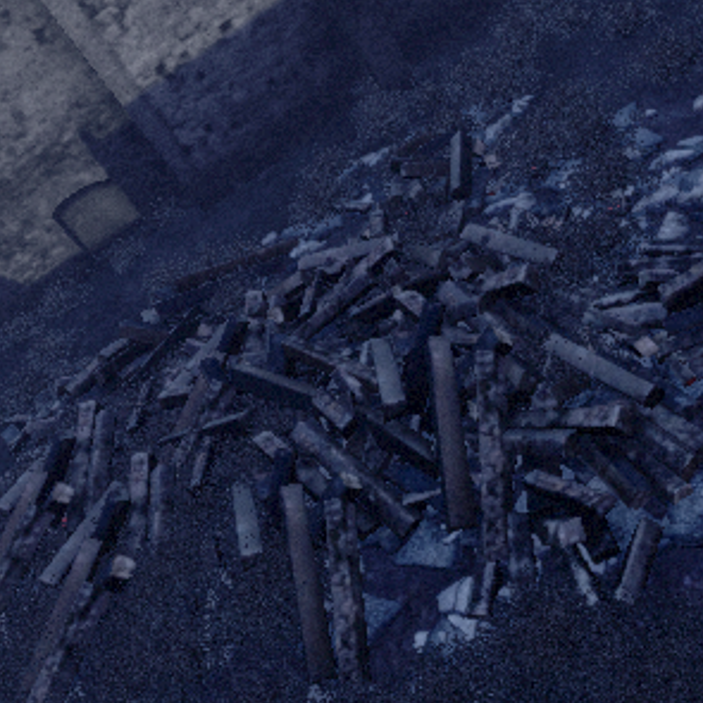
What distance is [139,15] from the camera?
14.3 m

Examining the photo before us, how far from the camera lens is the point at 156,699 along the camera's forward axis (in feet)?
19.7

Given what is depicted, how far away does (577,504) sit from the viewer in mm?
5152

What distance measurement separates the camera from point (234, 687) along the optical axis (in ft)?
19.9

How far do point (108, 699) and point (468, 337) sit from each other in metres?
4.42

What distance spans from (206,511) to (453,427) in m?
2.92

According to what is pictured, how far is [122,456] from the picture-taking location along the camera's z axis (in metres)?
9.18

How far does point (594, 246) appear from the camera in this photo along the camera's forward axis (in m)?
7.51

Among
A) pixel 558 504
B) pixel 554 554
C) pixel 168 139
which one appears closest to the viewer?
pixel 554 554

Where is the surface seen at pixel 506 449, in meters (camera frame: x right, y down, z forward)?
(1.27, 0.81, 6.02)

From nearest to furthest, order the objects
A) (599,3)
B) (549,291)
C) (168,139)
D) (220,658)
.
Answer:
(220,658) → (549,291) → (599,3) → (168,139)

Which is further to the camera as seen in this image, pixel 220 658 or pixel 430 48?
pixel 430 48

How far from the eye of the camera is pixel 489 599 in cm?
511

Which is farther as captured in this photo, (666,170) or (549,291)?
(666,170)

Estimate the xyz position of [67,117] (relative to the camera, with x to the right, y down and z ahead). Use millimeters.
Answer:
(-5149, -4202, 15420)

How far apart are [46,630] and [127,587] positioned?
3.07 ft

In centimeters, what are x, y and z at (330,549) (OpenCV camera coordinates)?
(-15, 158, 592)

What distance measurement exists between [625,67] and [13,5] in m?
10.4

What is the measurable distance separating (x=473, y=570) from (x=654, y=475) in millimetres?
1488

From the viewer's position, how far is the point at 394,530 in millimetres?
6259

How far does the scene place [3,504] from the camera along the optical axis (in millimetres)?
9572

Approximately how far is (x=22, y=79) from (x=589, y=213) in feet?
36.6

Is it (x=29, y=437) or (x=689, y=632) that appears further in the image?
(x=29, y=437)
